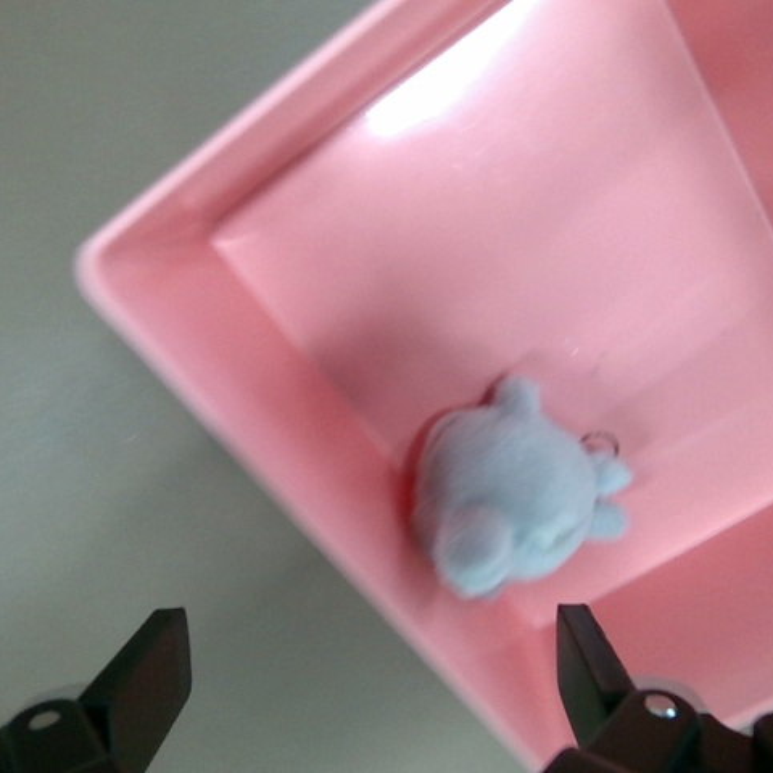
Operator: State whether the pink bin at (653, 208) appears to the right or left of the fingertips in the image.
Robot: right
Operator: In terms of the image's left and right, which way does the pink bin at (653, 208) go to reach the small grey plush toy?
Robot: left
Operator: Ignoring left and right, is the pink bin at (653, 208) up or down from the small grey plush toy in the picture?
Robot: up
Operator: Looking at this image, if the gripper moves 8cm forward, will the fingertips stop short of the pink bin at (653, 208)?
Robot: yes
